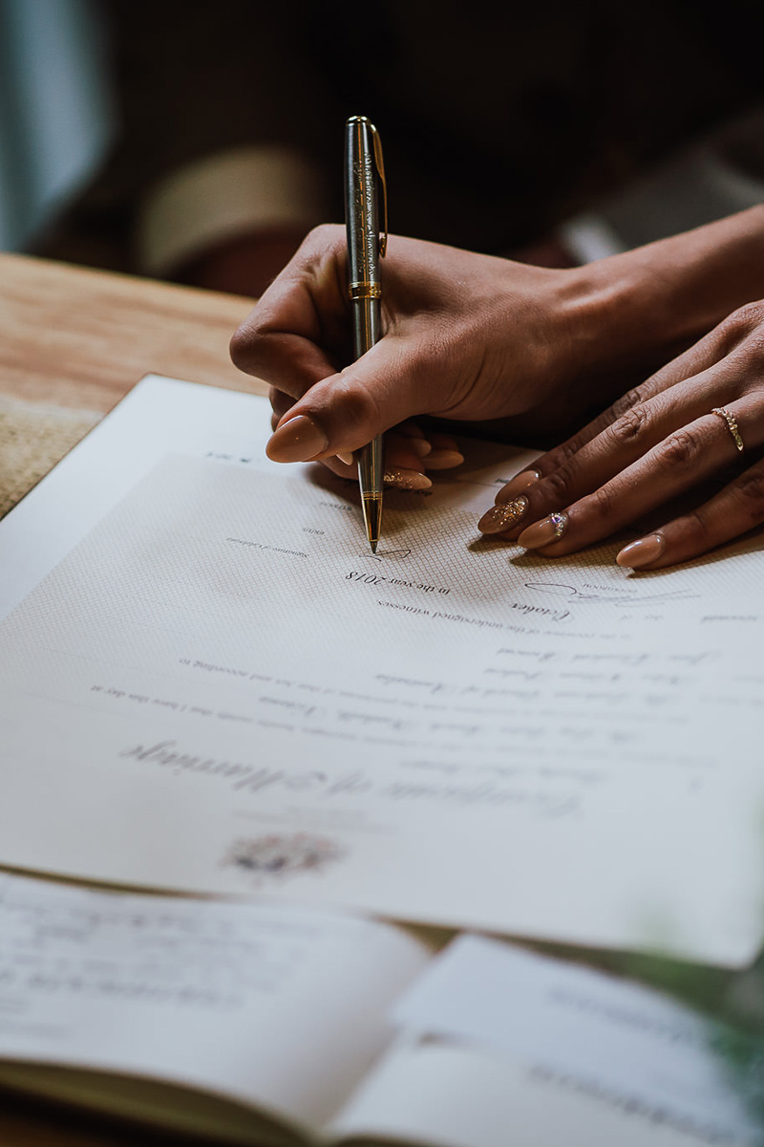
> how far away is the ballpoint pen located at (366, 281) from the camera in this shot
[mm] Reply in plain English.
From the look of it, the ballpoint pen located at (366, 281) is 416 mm from the camera.
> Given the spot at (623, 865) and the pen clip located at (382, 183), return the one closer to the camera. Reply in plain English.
Depth-wise, of the spot at (623, 865) and the pen clip located at (382, 183), the nearer is the spot at (623, 865).
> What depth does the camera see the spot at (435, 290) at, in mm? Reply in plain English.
In this image, the depth of the spot at (435, 290) is roughly 428 mm.
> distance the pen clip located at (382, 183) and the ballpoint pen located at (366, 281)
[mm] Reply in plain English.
From the pen clip located at (382, 183) to the ballpoint pen located at (366, 281) it is 39 mm.
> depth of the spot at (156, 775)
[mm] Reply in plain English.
The range from the camera to the spot at (156, 775) is 338 mm.
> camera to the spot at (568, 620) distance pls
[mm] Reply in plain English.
Measured from the camera, the spot at (568, 620) is 370 mm away.
